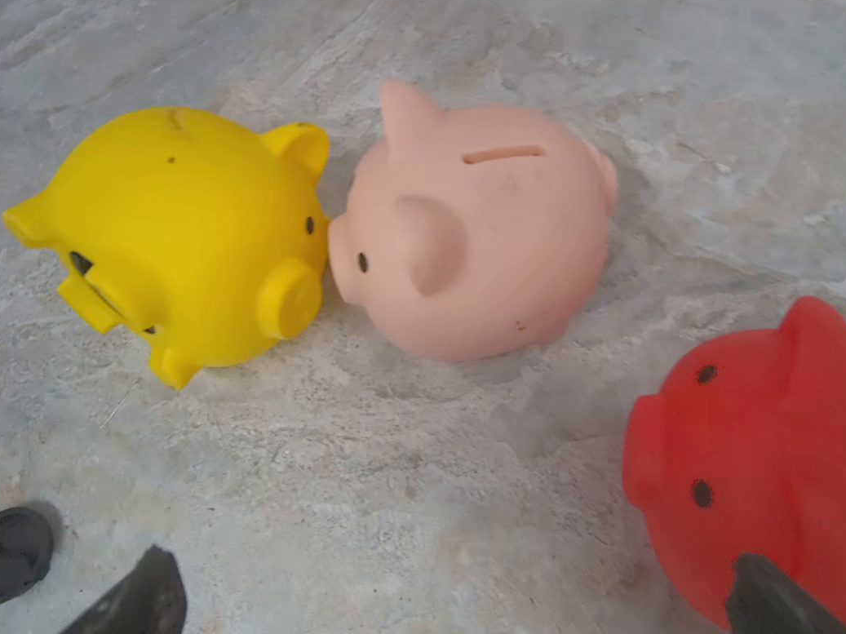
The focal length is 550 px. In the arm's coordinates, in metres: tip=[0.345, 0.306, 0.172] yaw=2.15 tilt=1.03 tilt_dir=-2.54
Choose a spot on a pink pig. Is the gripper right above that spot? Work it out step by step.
Pink pig: pixel (469, 233)
Where the gripper would land: (466, 614)
Gap right in the picture: about 0.002 m
Gap up in the picture: about 0.111 m
Picture right, in the arm's axes = (cos(yaw), sin(yaw)) = (cos(2.15), sin(2.15)) = (-0.547, 0.837)
Picture up, in the arm's axes = (-sin(yaw), cos(yaw)) = (-0.837, -0.547)
Move = gap right * picture right + gap up * picture up = 0.002 * (-0.547, 0.837) + 0.111 * (-0.837, -0.547) = (-0.094, -0.059) m
Goal = tip + move = (0.345, 0.306) + (-0.094, -0.059) = (0.251, 0.247) m
Length of the move = sqrt((-0.094)^2 + (-0.059)^2) = 0.111 m
Lined up (within 0.02 m)? 0.111 >= 0.02, so no
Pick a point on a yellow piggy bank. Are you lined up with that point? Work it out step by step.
Yellow piggy bank: pixel (175, 213)
Where the gripper would land: (466, 614)
Gap right in the picture: about -0.111 m
Gap up in the picture: about 0.119 m
Picture right, in the arm's axes = (cos(yaw), sin(yaw)) = (cos(2.15), sin(2.15)) = (-0.547, 0.837)
Picture up, in the arm's axes = (-sin(yaw), cos(yaw)) = (-0.837, -0.547)
Move = gap right * picture right + gap up * picture up = -0.111 * (-0.547, 0.837) + 0.119 * (-0.837, -0.547) = (-0.039, -0.158) m
Goal = tip + move = (0.345, 0.306) + (-0.039, -0.158) = (0.306, 0.148) m
Length of the move = sqrt((-0.039)^2 + (-0.158)^2) = 0.163 m
Lined up (within 0.02 m)? 0.163 >= 0.02, so no
